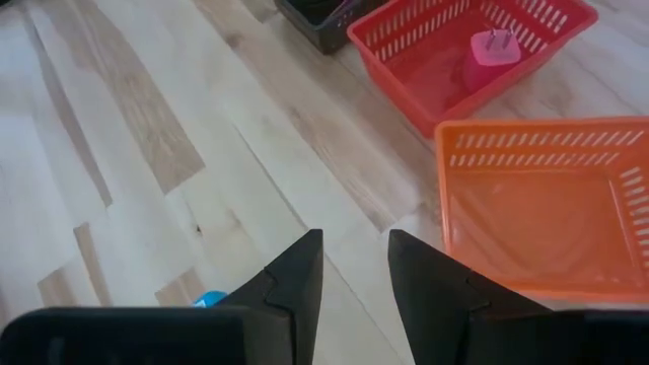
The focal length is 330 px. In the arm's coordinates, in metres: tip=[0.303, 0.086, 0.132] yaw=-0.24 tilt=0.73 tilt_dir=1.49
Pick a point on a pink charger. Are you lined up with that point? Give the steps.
Pink charger: pixel (489, 51)
Spot straight below the gripper: (368, 279)
Gap right in the picture ≈ 0.105 m
Gap up in the picture ≈ 0.172 m
Picture right, in the arm's axes = (cos(yaw), sin(yaw)) = (cos(-0.24), sin(-0.24)) = (0.971, -0.238)
Picture up, in the arm's axes = (-sin(yaw), cos(yaw)) = (0.238, 0.971)
Move = gap right × picture right + gap up × picture up = 0.105 × (0.971, -0.238) + 0.172 × (0.238, 0.971) = (0.143, 0.142) m
Goal = tip + move = (0.303, 0.086) + (0.143, 0.142) = (0.446, 0.228) m
Distance to move = √(0.143² + 0.142²) = 0.202 m
Lined up (within 0.02 m)? 0.202 ≥ 0.02, so no
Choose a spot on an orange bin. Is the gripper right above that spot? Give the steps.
Orange bin: pixel (548, 204)
Spot straight below the gripper: (368, 279)
Gap right in the picture ≈ 0.139 m
Gap up in the picture ≈ 0.053 m
Picture right, in the arm's axes = (cos(yaw), sin(yaw)) = (cos(-0.24), sin(-0.24)) = (0.971, -0.238)
Picture up, in the arm's axes = (-sin(yaw), cos(yaw)) = (0.238, 0.971)
Move = gap right × picture right + gap up × picture up = 0.139 × (0.971, -0.238) + 0.053 × (0.238, 0.971) = (0.148, 0.018) m
Goal = tip + move = (0.303, 0.086) + (0.148, 0.018) = (0.451, 0.104) m
Distance to move = √(0.148² + 0.018²) = 0.149 m
Lined up (within 0.02 m)? 0.149 ≥ 0.02, so no
